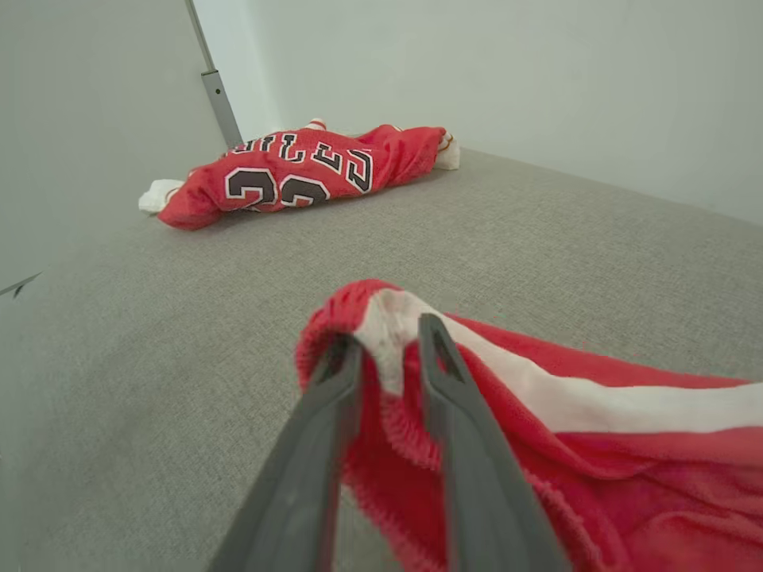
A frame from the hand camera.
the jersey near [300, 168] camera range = 32.0 cm
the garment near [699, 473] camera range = 14.0 cm
